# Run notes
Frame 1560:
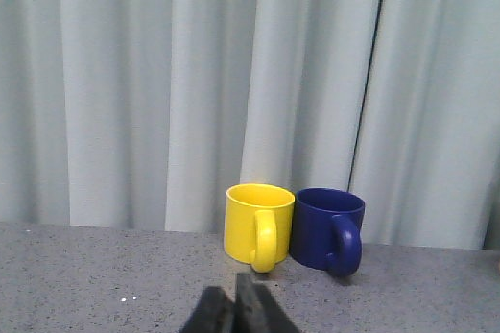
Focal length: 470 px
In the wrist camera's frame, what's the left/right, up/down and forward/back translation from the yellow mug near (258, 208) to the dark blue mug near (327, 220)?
Right by 83 millimetres / down by 14 millimetres / forward by 1 millimetre
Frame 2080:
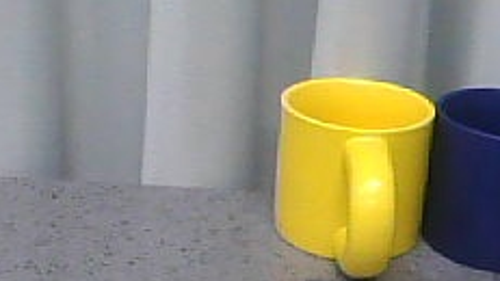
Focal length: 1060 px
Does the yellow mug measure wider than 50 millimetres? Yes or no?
Yes
